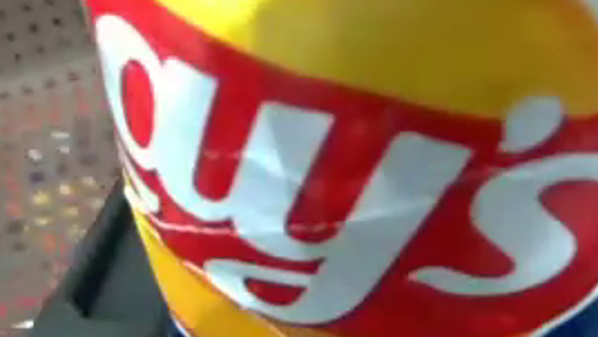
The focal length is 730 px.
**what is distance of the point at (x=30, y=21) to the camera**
roughly 321 mm

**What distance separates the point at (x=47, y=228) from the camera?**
roughly 288 mm

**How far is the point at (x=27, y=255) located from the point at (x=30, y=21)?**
roughly 107 mm

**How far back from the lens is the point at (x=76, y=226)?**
roughly 288 mm

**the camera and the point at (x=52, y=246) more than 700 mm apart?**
no

